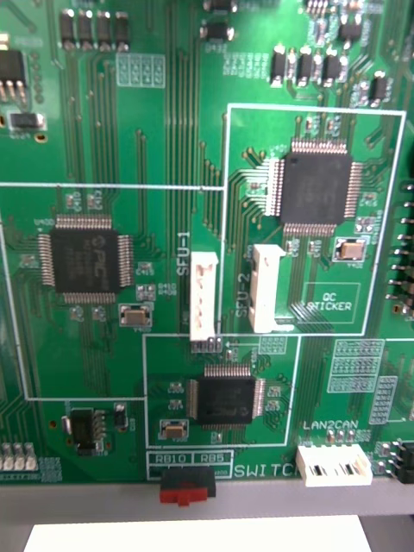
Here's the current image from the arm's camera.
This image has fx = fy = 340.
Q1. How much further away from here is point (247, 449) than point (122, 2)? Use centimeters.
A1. 2.3 centimetres

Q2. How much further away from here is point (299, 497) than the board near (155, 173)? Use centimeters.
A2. 2.1 centimetres

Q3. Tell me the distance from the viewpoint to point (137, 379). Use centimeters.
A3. 5.8 centimetres

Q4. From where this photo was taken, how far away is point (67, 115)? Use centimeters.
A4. 4.5 centimetres

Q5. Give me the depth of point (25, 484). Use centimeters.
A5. 6.5 centimetres

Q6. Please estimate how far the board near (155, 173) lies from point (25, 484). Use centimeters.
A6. 6.3 centimetres

